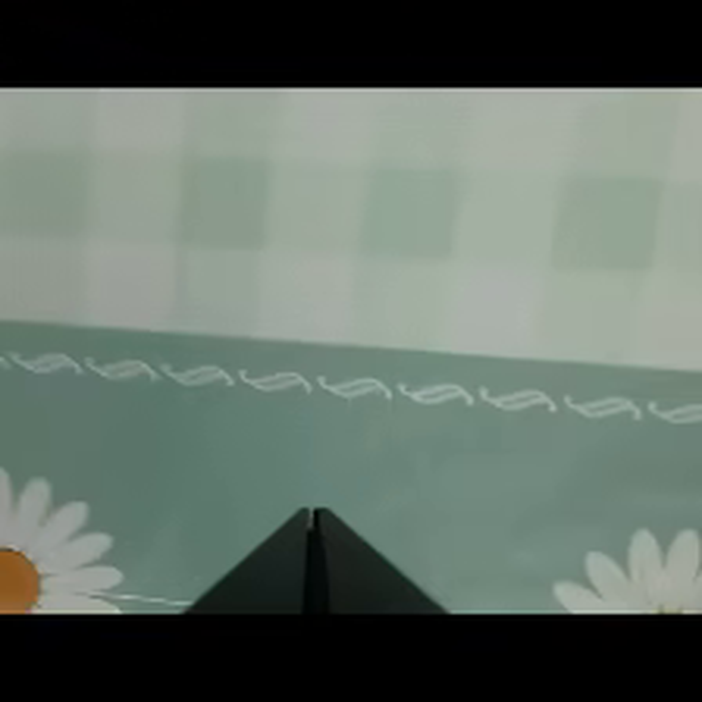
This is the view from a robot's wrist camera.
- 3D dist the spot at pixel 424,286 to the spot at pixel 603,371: 88 mm
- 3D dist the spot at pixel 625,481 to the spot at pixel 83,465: 258 mm
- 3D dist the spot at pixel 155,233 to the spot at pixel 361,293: 98 mm
